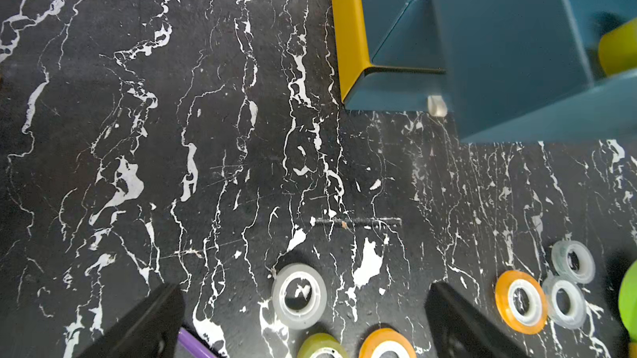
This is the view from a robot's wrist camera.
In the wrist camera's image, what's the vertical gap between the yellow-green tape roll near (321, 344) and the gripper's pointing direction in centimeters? down: 14.6 cm
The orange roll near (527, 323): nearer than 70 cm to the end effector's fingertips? yes
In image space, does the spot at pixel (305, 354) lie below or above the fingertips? below
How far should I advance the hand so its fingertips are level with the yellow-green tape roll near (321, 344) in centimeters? ~6.4 cm
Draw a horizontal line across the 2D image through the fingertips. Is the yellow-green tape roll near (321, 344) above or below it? below
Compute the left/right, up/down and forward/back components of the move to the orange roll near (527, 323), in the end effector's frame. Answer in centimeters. right: 22.1 cm, down: 17.9 cm, forward: 10.0 cm
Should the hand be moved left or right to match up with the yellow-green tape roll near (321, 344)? right
